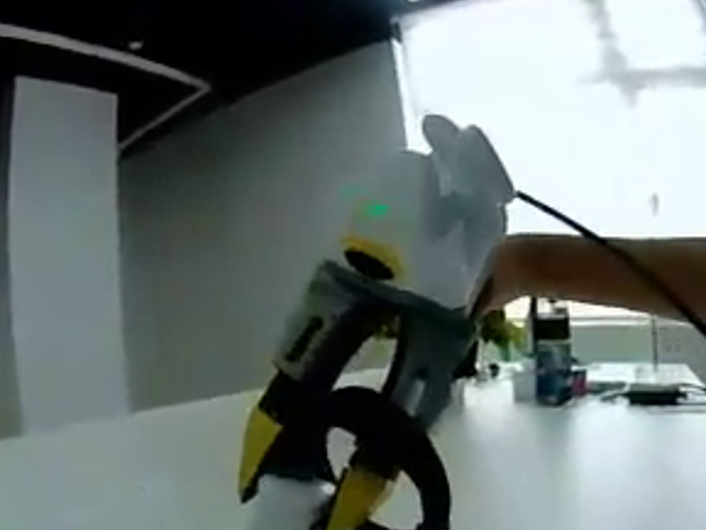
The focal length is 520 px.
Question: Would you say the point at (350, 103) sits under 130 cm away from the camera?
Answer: No

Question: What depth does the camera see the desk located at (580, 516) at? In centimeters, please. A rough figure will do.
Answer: 35 cm

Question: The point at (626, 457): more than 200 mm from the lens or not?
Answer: Yes

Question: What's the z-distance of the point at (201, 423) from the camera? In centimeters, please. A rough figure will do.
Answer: 88 cm

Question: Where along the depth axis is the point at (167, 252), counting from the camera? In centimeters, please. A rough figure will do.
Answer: 357 cm

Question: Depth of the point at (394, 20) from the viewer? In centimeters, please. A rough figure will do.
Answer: 273 cm

